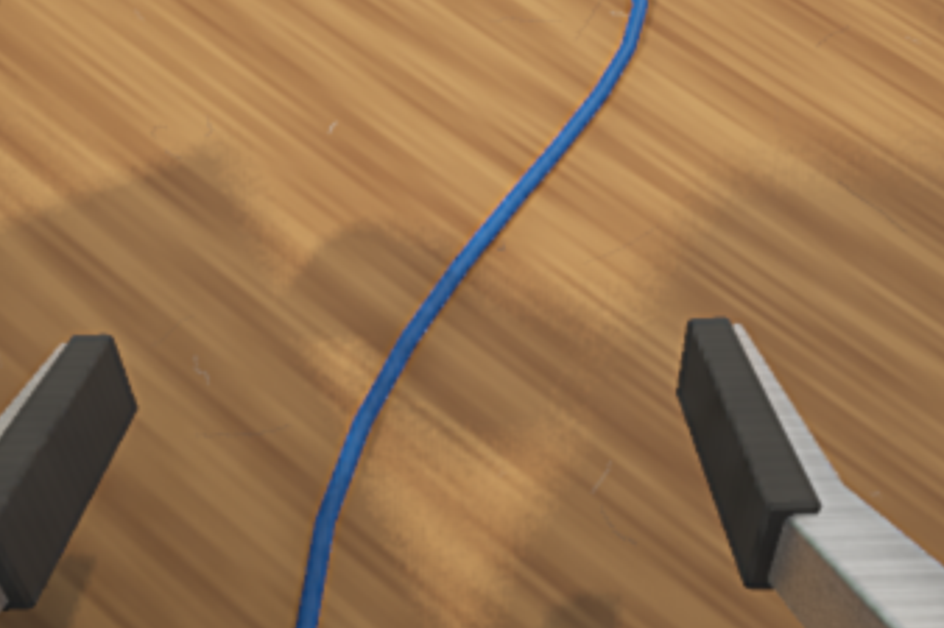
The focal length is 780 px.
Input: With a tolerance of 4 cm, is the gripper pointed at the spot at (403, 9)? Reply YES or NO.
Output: YES.
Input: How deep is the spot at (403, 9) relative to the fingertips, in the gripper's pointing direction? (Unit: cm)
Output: 8.4
